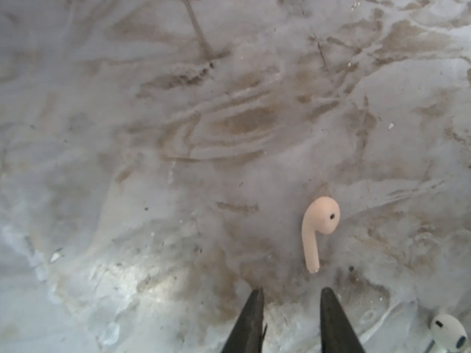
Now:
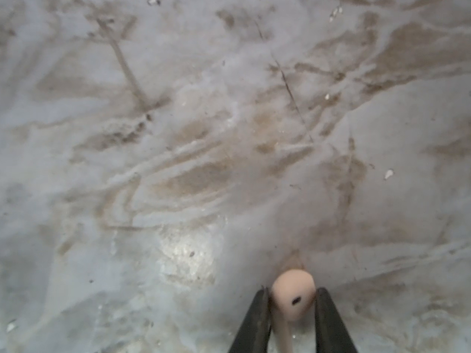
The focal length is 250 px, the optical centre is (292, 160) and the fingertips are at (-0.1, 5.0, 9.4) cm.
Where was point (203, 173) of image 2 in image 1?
[254, 115]
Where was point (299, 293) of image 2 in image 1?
[332, 211]
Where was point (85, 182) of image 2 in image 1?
[149, 115]
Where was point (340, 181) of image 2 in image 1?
[358, 129]
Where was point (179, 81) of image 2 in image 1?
[239, 39]
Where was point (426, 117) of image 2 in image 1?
[415, 86]
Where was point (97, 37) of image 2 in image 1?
out of view
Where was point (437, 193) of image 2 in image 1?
[423, 142]
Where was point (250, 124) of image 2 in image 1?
[293, 79]
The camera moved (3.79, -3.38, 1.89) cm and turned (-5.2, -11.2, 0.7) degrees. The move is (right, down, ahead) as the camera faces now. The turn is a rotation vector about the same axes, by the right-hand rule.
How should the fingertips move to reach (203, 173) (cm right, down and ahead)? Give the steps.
Same point in image 1: (254, 115)
Lens distortion: small
Without the rotation = (254, 115) rotated by (5.2, 11.2, -0.7) degrees = (302, 92)
Parallax in x = 302 − 203 = 99 px
Pixels from centre = 302 − 292 = 10 px
Depth = (focal length × move right − pixels from centre × move ahead) ÷ parallax = (250 × 3.79 − 10 × 1.89) ÷ 99 = (947.5 − 18.9) ÷ 99 = 928.6 ÷ 99 = 9.4 cm
Right of the camera = (x − centre x) × depth ÷ focal length = (203 − 292) × 9.4 ÷ 250 = -3.3 cm
Down from the camera = (y − centre y) × depth ÷ focal length = (173 − 160) × 9.4 ÷ 250 = 0.5 cm
Offset = (right, down, depth) − fingertips = (-3.3, 0.5, 9.4) − (-0.1, 5.0, 9.4) = (-3.2, -4.5, 0.0) cm
Between the fingers? no
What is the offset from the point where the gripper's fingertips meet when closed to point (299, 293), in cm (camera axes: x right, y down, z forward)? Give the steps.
Same point in image 1: (332, 211)
Lens distortion: small
Without the rotation = (332, 211) rotated by (5.2, 11.2, -0.7) degrees = (384, 189)
Parallax in y = 189 − 293 = -104 px
Pixels from centre = 189 − 160 = 29 px
Depth = (focal length × move down − pixels from centre × move ahead) ÷ parallax = (250 × (-3.38) − 29 × 1.89) ÷ (-104) = (-845 − 54.81) ÷ (-104) = -899.81 ÷ (-104) = 8.7 cm
Right of the camera ≈ 0.2 cm
Down from the camera ≈ 4.3 cm
Offset = (right, down, depth) − fingertips = (0.2, 4.3, 8.7) − (-0.1, 5.0, 9.4) = (0.3, -0.7, -0.7) cm
Between the fingers? maybe
